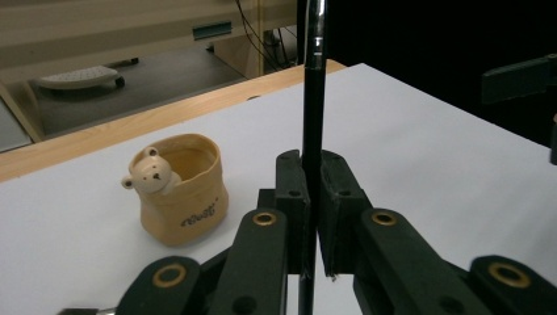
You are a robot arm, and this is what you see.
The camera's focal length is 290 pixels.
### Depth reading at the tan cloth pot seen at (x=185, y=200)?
approximately 0.239 m

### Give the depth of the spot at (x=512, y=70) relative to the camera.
approximately 0.209 m

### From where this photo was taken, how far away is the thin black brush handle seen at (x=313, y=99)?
approximately 0.089 m

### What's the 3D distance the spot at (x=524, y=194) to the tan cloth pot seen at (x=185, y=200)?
approximately 0.377 m

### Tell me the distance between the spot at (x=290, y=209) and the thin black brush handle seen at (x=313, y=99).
approximately 0.035 m

